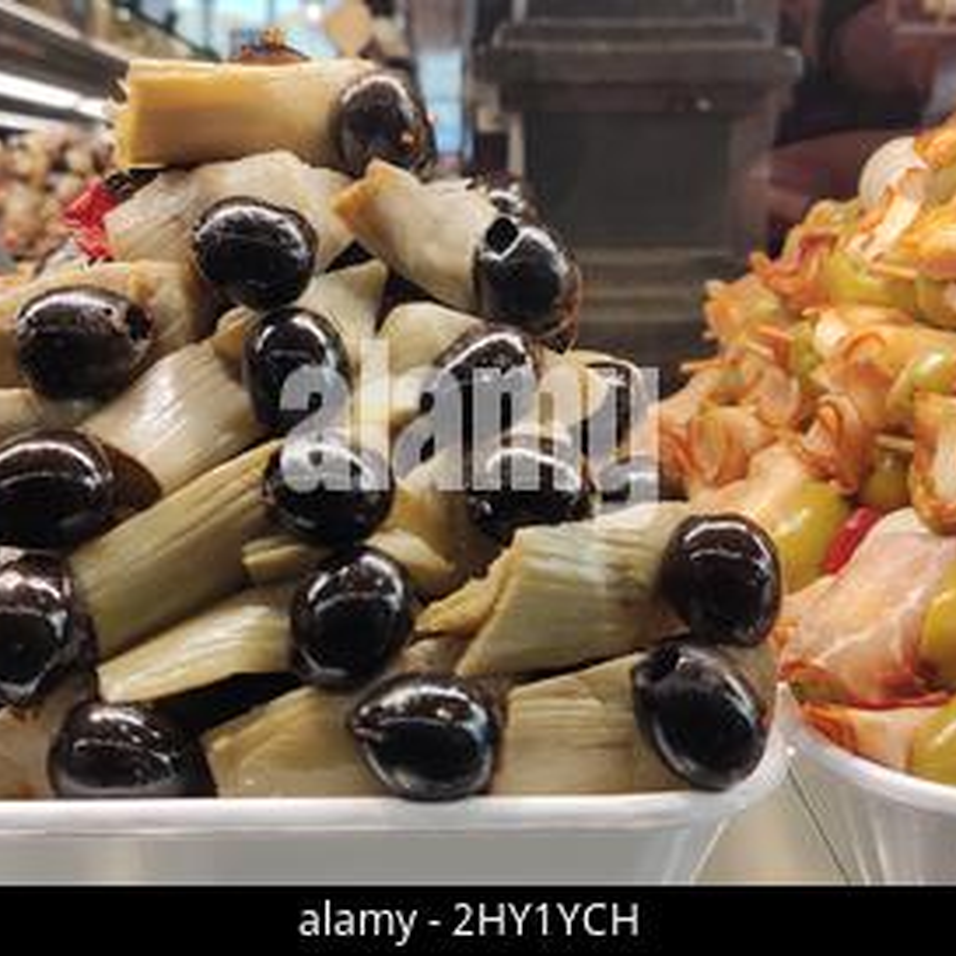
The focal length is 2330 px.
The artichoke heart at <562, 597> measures 2 centimetres across.
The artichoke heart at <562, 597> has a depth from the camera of 36 centimetres.
